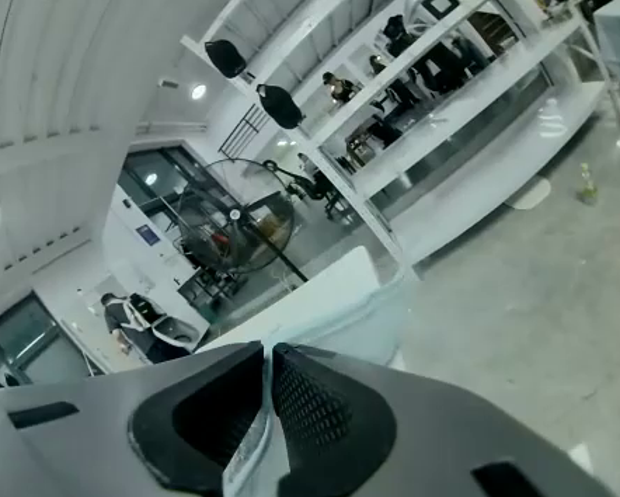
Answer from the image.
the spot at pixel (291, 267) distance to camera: 152.5 cm
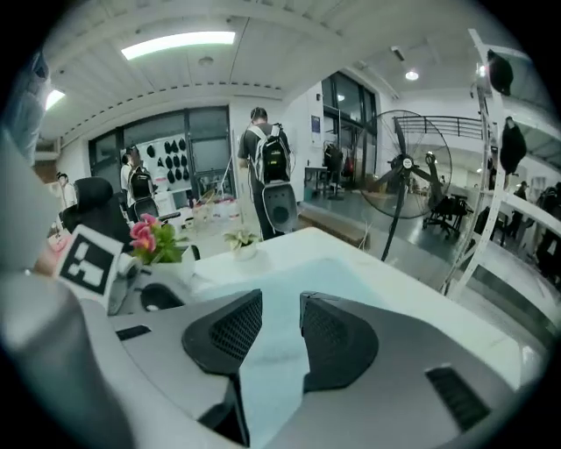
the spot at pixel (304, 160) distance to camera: 303.1 cm
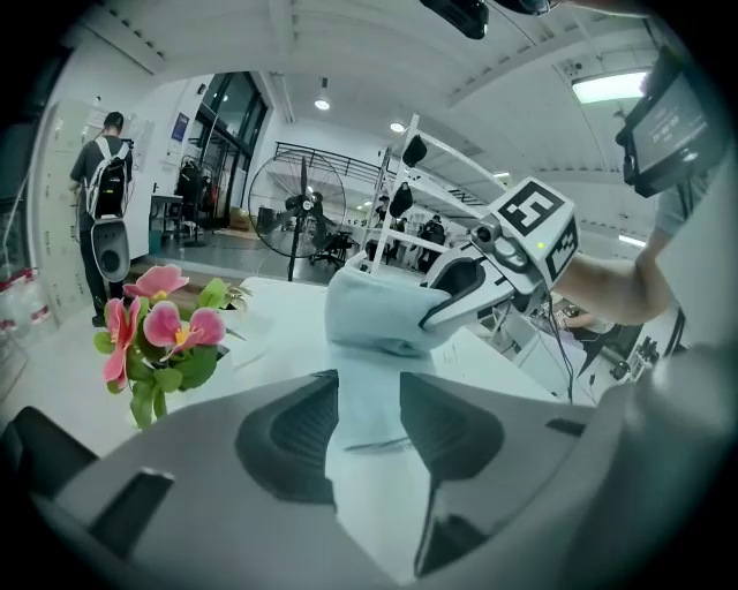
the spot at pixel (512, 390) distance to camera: 27.7 cm
